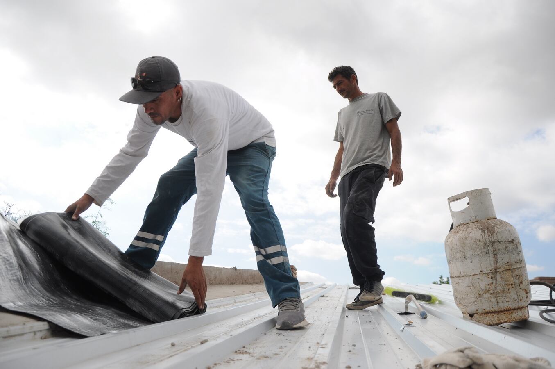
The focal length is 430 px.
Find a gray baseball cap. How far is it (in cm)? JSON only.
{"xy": [152, 79], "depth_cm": 179.9}
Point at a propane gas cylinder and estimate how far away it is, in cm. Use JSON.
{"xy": [486, 263], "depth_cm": 177.4}
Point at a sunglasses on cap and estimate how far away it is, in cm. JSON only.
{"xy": [151, 84], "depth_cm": 180.4}
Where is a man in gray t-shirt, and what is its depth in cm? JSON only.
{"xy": [362, 175], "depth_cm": 268.4}
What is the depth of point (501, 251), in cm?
176.2
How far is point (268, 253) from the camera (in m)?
1.983
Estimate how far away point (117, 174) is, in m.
2.151
